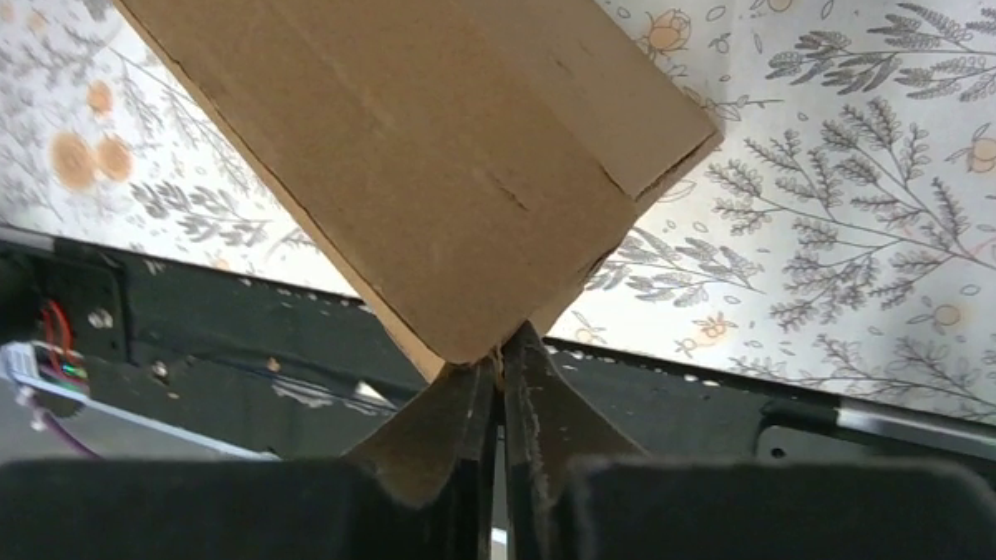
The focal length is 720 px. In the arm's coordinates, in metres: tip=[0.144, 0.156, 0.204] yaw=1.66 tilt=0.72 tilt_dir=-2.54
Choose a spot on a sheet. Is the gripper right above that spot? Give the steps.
Sheet: at (915, 2)
Where the gripper would land: (680, 183)
Error right in the picture ≈ 0.086 m
Error up in the picture ≈ 0.077 m
Picture right, in the arm's axes = (cos(yaw), sin(yaw)) = (cos(1.66), sin(1.66)) = (-0.089, 0.996)
Picture up, in the arm's axes = (-sin(yaw), cos(yaw)) = (-0.996, -0.089)
Move = error right · picture right + error up · picture up = 0.086 · (-0.089, 0.996) + 0.077 · (-0.996, -0.089) = (-0.084, 0.079) m
Target = tip + move = (0.144, 0.156) + (-0.084, 0.079) = (0.060, 0.235) m
Distance to move = √((-0.084)² + 0.079²) = 0.115 m
Lined up (within 0.02 m)? 0.115 ≥ 0.02, so no
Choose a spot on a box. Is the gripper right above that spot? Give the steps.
Box: at (460, 127)
Where the gripper would land: (680, 183)
Error right in the picture ≈ -0.013 m
Error up in the picture ≈ 0.041 m
Picture right, in the arm's axes = (cos(yaw), sin(yaw)) = (cos(1.66), sin(1.66)) = (-0.089, 0.996)
Picture up, in the arm's axes = (-sin(yaw), cos(yaw)) = (-0.996, -0.089)
Move = error right · picture right + error up · picture up = -0.013 · (-0.089, 0.996) + 0.041 · (-0.996, -0.089) = (-0.040, -0.017) m
Target = tip + move = (0.144, 0.156) + (-0.040, -0.017) = (0.104, 0.139) m
Distance to move = √((-0.040)² + (-0.017)²) = 0.043 m
Lined up (within 0.02 m)? 0.043 ≥ 0.02, so no
